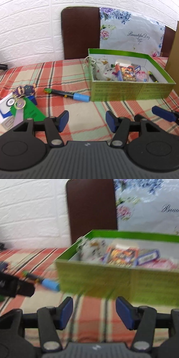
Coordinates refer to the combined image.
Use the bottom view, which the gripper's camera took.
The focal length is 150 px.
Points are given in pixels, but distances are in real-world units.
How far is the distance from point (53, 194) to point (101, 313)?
45.8cm

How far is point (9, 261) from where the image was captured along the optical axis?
0.467 m

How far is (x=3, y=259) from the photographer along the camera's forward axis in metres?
0.490

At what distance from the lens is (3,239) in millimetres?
608

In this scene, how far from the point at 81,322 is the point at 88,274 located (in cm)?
7.7

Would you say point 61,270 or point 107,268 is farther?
point 61,270

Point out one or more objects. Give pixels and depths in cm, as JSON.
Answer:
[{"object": "green box", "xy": [135, 285], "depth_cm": 22.8}]

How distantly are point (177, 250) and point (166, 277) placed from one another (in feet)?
0.710

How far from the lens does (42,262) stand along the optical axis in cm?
43.7

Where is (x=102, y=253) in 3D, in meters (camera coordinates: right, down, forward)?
(0.028, -0.033, 0.330)

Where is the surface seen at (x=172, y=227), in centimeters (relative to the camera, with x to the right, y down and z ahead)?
(28.9, -14.5, 46.3)

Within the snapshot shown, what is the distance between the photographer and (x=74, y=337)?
191 millimetres

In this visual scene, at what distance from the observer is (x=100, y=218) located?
1.623ft

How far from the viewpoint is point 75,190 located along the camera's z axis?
18.55 inches

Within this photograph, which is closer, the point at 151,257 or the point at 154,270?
the point at 154,270

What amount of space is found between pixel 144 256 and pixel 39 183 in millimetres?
460

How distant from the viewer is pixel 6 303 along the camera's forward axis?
27.0 centimetres

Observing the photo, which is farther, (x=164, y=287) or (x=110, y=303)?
(x=110, y=303)
